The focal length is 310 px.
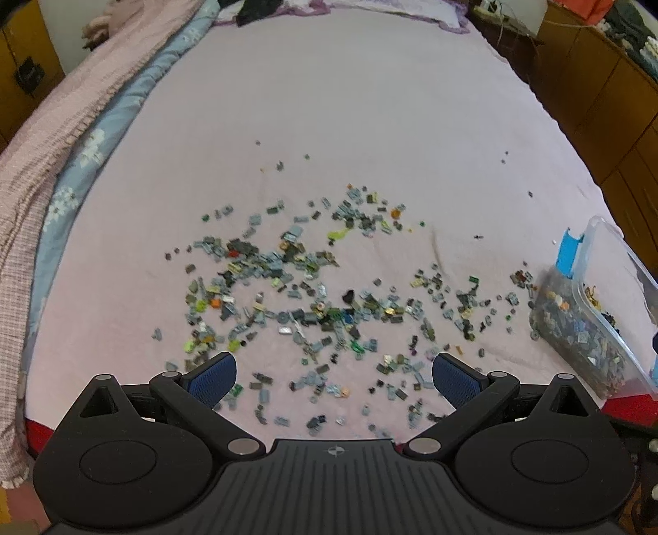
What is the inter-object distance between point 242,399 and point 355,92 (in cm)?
70.5

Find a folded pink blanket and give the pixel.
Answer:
(69, 123)

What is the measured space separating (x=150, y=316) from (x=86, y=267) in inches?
7.96

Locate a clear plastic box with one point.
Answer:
[592, 324]

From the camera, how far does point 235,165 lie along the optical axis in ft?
1.73

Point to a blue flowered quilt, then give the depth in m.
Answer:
(107, 136), 0.543 m

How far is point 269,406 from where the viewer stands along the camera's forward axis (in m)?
0.36

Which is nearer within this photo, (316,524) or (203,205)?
(316,524)

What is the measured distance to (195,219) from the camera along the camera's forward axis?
470 mm

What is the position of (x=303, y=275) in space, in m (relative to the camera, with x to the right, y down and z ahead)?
(-0.048, -0.008, 0.436)

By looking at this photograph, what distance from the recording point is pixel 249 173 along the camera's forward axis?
0.52m

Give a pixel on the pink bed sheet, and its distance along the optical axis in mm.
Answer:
(350, 123), 593 mm

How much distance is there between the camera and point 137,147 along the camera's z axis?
56.9cm

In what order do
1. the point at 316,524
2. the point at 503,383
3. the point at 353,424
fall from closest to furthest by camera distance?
the point at 316,524, the point at 503,383, the point at 353,424

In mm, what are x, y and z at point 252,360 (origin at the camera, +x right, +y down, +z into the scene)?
(-110, 103, 382)

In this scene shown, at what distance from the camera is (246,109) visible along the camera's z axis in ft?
2.01

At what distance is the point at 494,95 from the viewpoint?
735 millimetres

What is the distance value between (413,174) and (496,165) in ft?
0.73

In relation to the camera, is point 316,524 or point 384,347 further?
point 384,347

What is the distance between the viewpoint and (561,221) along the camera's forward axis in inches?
20.69

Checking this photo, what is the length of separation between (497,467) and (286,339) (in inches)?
14.28
